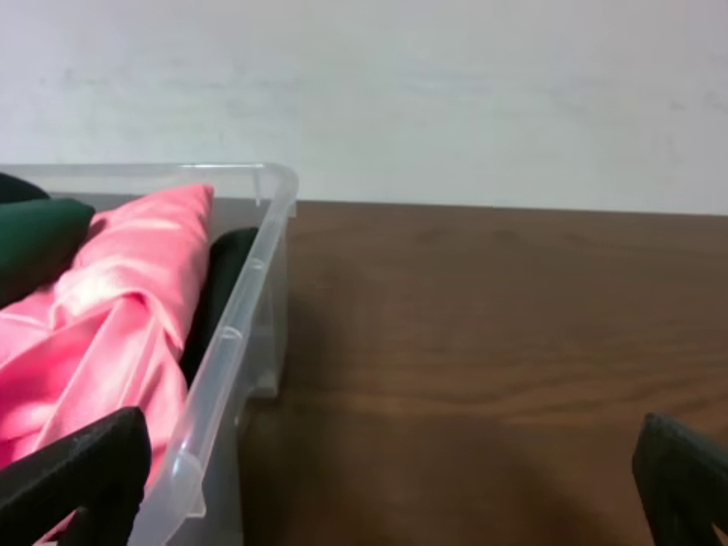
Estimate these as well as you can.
* **the pink garment z-depth:** 187mm
* **pale wall position in the image:** (x=516, y=91)
* **depth at the surface at (x=662, y=170):** 566mm
